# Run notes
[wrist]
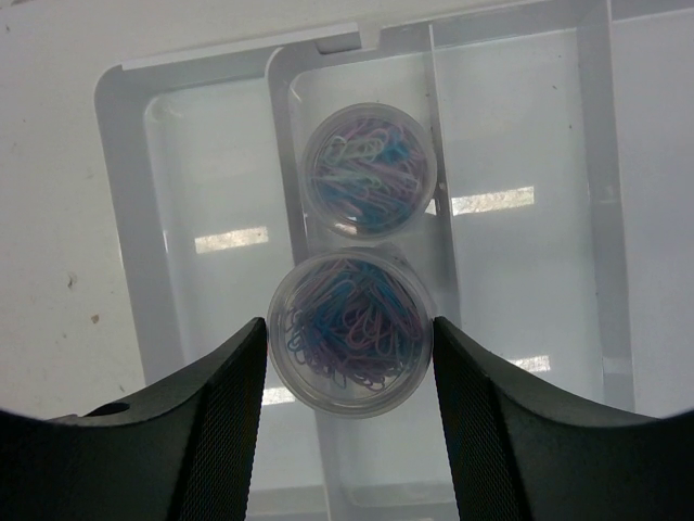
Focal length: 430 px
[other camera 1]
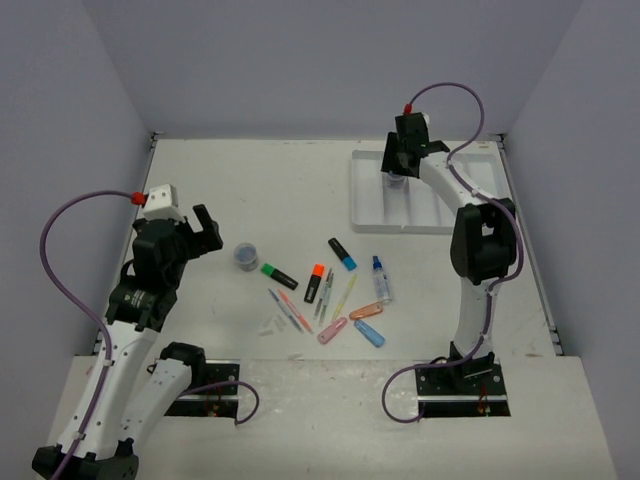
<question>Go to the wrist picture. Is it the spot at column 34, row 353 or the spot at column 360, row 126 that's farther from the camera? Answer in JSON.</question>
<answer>{"estimate": "spot at column 34, row 353"}</answer>
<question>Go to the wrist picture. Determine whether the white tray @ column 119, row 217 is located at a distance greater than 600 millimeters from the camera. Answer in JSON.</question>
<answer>{"estimate": false}</answer>
